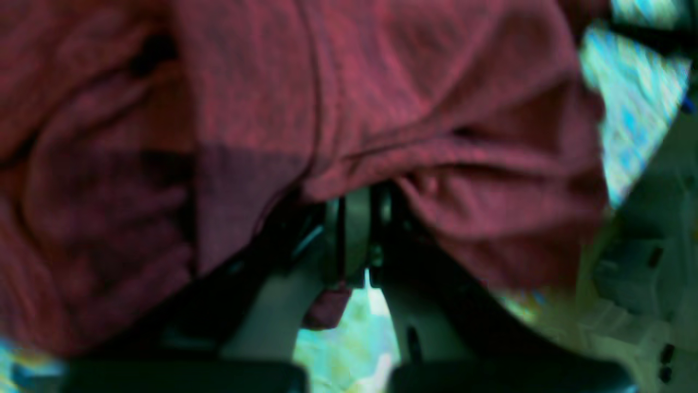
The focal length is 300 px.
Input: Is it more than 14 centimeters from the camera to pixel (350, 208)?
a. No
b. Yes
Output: a.
